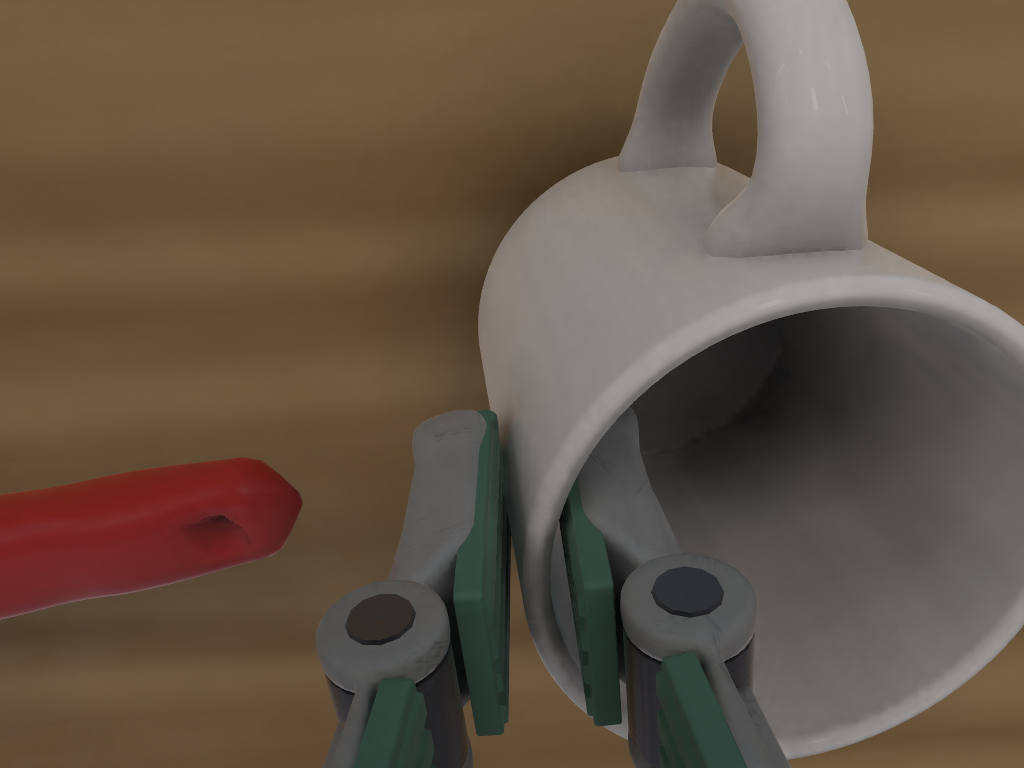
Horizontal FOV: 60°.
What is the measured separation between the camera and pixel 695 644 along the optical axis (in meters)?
0.093

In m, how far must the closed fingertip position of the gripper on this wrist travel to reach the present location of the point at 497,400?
0.027

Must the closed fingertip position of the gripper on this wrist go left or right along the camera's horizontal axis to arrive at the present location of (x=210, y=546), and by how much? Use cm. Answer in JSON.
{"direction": "left", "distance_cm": 6.0}

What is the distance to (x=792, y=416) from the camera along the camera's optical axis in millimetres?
198

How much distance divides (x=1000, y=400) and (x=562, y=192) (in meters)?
0.089

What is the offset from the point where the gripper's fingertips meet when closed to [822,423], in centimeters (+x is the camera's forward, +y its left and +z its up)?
(5.3, -6.2, 1.2)

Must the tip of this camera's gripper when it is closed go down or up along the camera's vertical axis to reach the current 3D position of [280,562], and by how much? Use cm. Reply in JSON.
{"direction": "down", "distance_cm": 3.2}

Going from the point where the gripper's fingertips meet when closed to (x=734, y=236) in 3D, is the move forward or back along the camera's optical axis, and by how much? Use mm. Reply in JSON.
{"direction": "back", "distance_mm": 17}

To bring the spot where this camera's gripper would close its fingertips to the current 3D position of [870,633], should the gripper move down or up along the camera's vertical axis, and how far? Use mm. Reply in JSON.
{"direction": "down", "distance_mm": 21}

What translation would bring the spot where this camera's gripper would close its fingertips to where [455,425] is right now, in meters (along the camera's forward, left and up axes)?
(0.001, 0.012, 0.014)

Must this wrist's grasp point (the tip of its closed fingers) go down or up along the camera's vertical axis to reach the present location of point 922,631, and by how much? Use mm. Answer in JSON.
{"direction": "down", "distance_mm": 19}

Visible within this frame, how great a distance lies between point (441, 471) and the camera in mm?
126

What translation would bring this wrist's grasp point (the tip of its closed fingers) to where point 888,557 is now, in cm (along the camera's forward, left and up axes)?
(2.2, -6.3, -1.0)

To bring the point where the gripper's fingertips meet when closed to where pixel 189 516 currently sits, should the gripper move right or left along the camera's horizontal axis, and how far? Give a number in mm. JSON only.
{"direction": "left", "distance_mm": 62}

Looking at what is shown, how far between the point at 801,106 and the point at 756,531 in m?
0.100

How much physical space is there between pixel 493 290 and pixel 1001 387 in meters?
0.094

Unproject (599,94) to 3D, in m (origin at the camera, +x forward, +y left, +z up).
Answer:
(0.201, -0.020, 0.065)

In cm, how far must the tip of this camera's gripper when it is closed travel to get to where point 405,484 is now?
11.9

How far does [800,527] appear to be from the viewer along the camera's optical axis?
17.7cm

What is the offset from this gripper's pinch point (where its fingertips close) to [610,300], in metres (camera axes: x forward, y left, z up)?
(-0.009, -0.011, 0.032)
